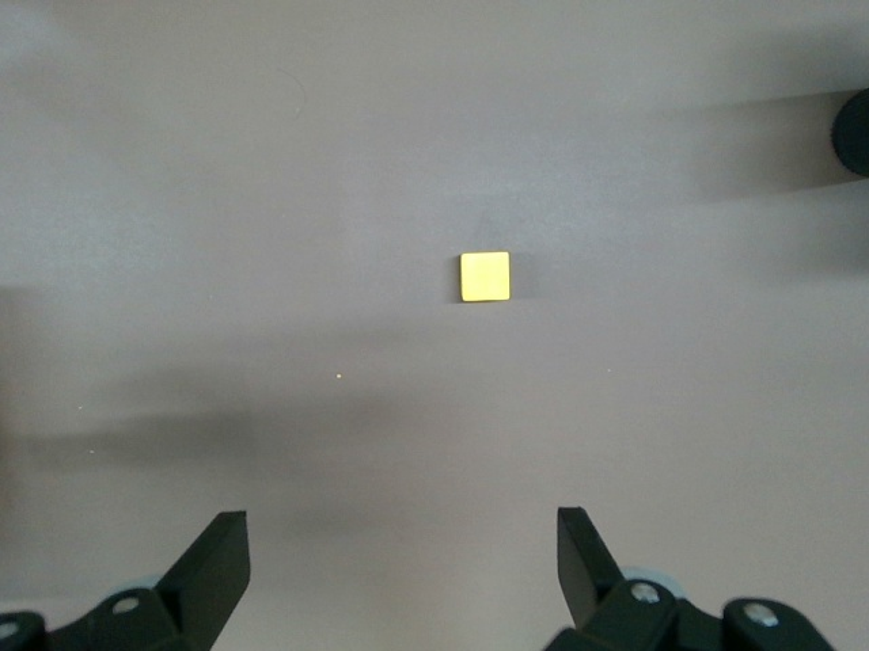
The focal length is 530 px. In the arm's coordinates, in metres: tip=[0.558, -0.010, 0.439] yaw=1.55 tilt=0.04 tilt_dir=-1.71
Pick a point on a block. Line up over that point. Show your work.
Block: pixel (485, 275)
Spot straight below the gripper: (438, 337)
Error right in the picture ≈ 0.050 m
Error up in the picture ≈ 0.069 m
Picture right, in the arm's axes = (cos(yaw), sin(yaw)) = (cos(1.55), sin(1.55)) = (0.021, 1.000)
Picture up, in the arm's axes = (-sin(yaw), cos(yaw)) = (-1.000, 0.021)
Move = error right * picture right + error up * picture up = 0.050 * (0.021, 1.000) + 0.069 * (-1.000, 0.021) = (-0.068, 0.051) m
Target = tip + move = (0.558, -0.010) + (-0.068, 0.051) = (0.490, 0.041) m
Length of the move = sqrt((-0.068)^2 + 0.051^2) = 0.085 m
Lined up to begin with (within 0.02 m)? 0.085 >= 0.02, so no
